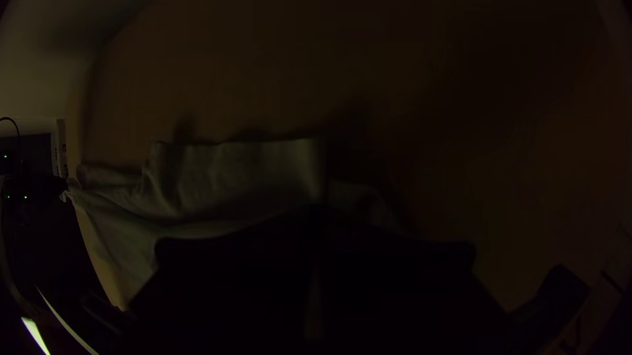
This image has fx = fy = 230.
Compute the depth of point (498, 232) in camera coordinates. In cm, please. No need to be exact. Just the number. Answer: 11
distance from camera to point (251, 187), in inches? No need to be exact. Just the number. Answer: 5
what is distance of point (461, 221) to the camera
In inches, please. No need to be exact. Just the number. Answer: 5
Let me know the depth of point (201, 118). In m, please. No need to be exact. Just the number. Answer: 0.17
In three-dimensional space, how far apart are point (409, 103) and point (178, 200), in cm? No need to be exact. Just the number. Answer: 17
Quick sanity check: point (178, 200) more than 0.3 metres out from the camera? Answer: no
